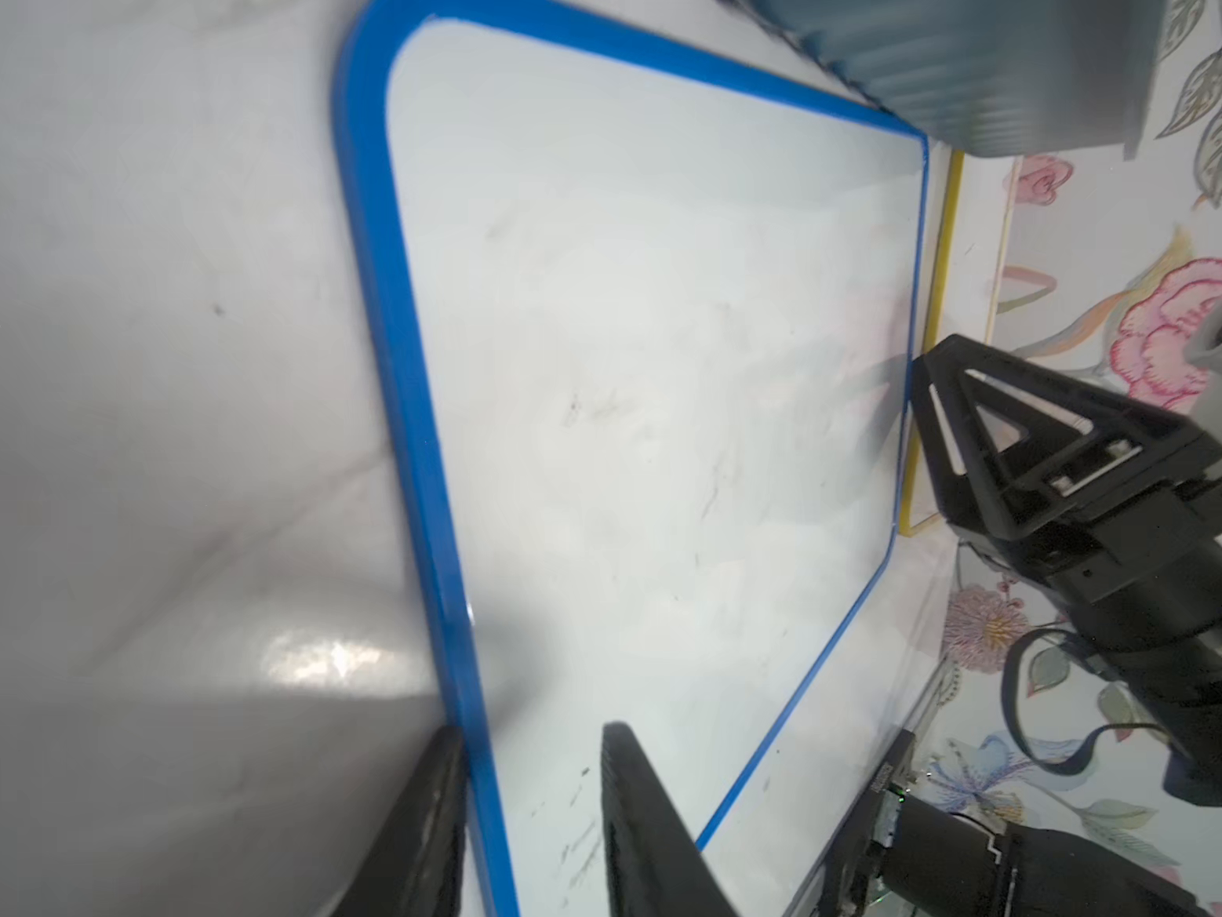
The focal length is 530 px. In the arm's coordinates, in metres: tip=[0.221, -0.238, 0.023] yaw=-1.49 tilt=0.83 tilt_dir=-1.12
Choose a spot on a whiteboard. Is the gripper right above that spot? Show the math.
Whiteboard: pixel (641, 297)
Going straight down, the gripper lands at: (492, 720)
Gap right in the picture ≈ 0.039 m
Gap up in the picture ≈ 0.077 m
Picture right, in the arm's axes = (cos(yaw), sin(yaw)) = (cos(-1.49), sin(-1.49)) = (0.081, -0.997)
Picture up, in the arm's axes = (-sin(yaw), cos(yaw)) = (0.997, 0.081)
Move = gap right * picture right + gap up * picture up = 0.039 * (0.081, -0.997) + 0.077 * (0.997, 0.081) = (0.080, -0.033) m
Goal = tip + move = (0.221, -0.238) + (0.080, -0.033) = (0.301, -0.271) m
Distance to move = sqrt(0.080^2 + (-0.033)^2) = 0.087 m
Lined up (within 0.02 m)? 0.087 >= 0.02, so no
